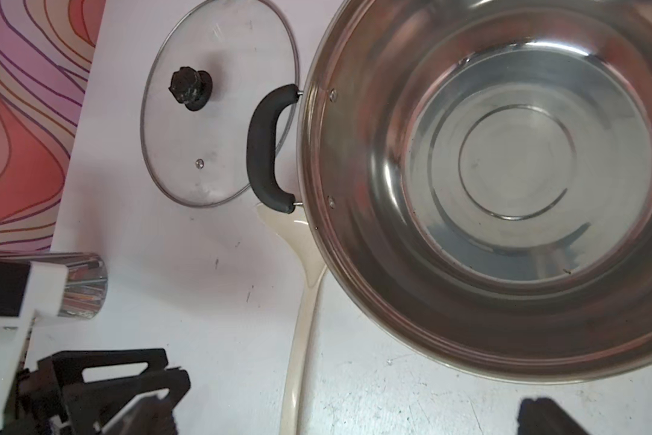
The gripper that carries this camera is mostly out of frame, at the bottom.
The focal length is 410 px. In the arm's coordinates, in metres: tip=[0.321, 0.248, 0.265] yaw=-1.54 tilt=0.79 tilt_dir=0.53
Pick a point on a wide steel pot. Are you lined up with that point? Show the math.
Wide steel pot: at (567, 105)
Where the gripper would land if lowered straight down: (468, 343)
Error right in the image ~ 0.066 m
Error up in the image ~ 0.158 m
Image right, in the arm's axes = (cos(yaw), sin(yaw)) = (cos(-1.54), sin(-1.54)) = (0.031, -1.000)
Image up, in the arm's axes = (-sin(yaw), cos(yaw)) = (1.000, 0.031)
Move = error right * image right + error up * image up = 0.066 * (0.031, -1.000) + 0.158 * (1.000, 0.031) = (0.160, -0.061) m
New position = tip + move = (0.321, 0.248) + (0.160, -0.061) = (0.481, 0.187) m
Length of the move = sqrt(0.160**2 + (-0.061)**2) = 0.171 m
Lined up (within 0.02 m)? 0.171 >= 0.02, so no
